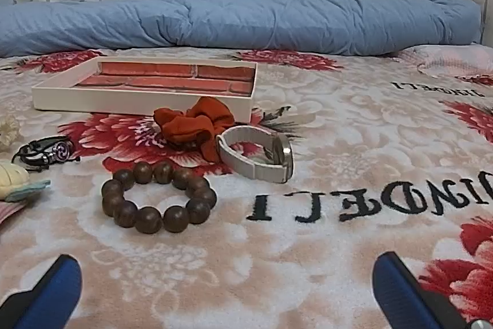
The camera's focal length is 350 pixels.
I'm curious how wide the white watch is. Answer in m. 0.073
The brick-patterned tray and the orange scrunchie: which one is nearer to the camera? orange scrunchie
